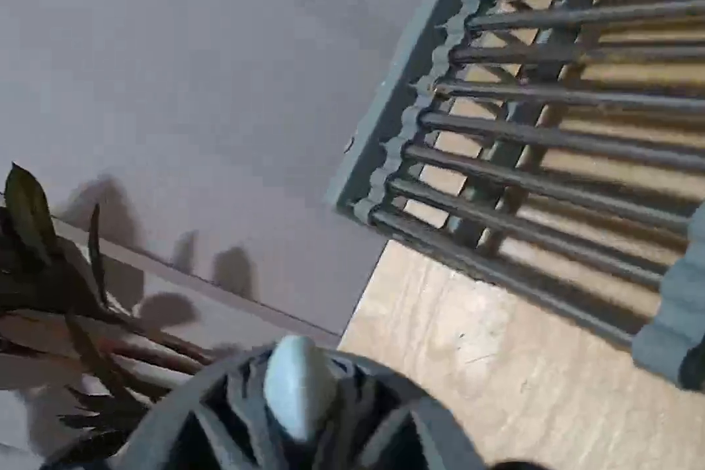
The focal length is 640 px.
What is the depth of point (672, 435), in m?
0.21
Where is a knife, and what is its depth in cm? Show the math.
Pixel: (299, 383)
Edge pixels: (264, 375), (331, 403)
Span in the image = √((331 - 264)² + (403 - 375)²) = 73 px
True span ≈ 1.2 cm
Distance from the camera = focal length · true span / span in the image = 640 · 1.2 / 73 = 10.5 cm
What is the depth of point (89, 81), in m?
1.57
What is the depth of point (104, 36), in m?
1.57
